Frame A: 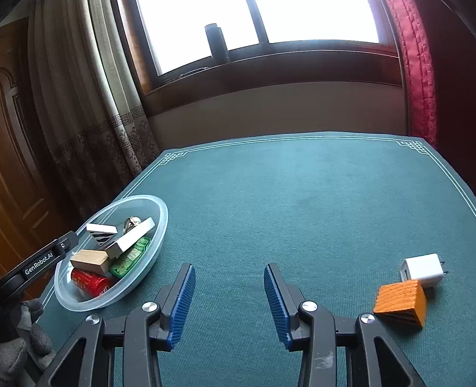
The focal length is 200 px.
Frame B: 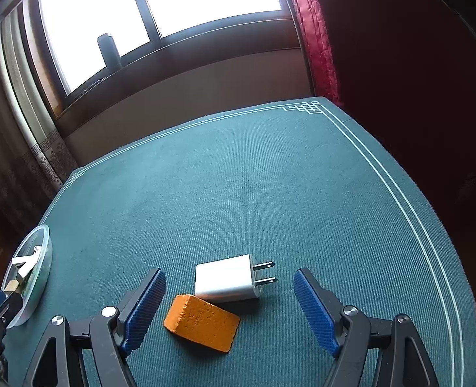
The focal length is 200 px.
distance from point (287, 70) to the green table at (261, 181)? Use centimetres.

51.6

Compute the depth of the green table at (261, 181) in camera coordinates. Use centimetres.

23.1

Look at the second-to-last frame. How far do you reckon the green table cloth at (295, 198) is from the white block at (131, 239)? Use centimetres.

22.5

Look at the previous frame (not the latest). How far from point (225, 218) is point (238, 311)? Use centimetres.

13.6

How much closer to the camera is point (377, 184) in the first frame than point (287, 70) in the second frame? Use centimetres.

28.9

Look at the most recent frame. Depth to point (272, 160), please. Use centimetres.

25.7

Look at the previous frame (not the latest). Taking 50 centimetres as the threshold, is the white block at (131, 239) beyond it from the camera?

no

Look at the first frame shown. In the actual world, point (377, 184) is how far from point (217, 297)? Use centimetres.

27.7

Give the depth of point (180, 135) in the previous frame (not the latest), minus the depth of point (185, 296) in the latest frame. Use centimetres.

70.8

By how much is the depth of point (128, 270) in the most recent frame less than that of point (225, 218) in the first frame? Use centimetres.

9.5

